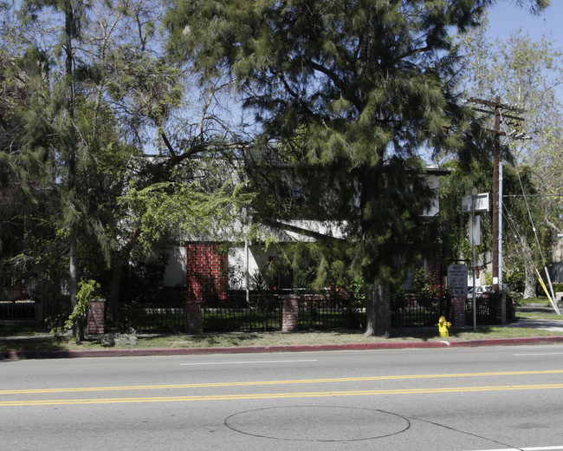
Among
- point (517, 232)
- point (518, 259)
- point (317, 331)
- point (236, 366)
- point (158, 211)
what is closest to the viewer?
point (236, 366)

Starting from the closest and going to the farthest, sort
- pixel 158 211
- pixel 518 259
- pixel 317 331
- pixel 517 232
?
1. pixel 158 211
2. pixel 317 331
3. pixel 517 232
4. pixel 518 259

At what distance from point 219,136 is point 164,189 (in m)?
2.26

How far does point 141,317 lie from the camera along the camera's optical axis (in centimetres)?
1884

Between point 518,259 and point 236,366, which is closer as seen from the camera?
point 236,366

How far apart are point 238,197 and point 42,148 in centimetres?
501

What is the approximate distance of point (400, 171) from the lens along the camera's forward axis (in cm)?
1680

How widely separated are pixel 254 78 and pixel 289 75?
987 mm

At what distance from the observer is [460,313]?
68.1 feet

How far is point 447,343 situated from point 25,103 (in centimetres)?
1313

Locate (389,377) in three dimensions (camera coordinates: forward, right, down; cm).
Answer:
(1081, 190, 267)

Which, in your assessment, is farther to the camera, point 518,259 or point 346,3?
point 518,259

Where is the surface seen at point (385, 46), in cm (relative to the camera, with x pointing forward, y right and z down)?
(1652, 280, -480)

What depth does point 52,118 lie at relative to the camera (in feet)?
50.2

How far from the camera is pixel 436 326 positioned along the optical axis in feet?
67.6

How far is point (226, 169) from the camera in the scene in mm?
17859

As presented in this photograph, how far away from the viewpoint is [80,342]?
54.4 ft

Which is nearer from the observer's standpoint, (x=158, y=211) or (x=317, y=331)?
(x=158, y=211)

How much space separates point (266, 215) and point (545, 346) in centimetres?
862

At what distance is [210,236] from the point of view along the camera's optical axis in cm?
1717

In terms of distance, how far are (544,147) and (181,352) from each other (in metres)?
28.5

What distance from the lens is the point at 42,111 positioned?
49.4 feet

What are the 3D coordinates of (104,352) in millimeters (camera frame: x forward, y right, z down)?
(15648, -4506, 3228)
